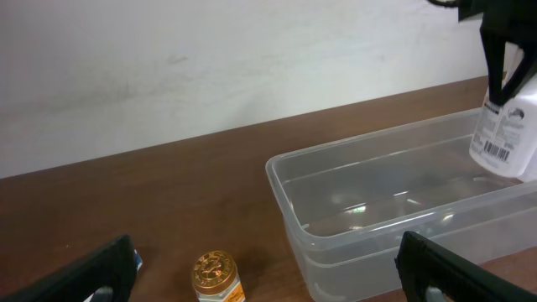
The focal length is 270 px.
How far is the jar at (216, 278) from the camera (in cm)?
22.9
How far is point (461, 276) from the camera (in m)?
0.065
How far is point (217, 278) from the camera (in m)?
0.230
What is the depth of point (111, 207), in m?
0.429
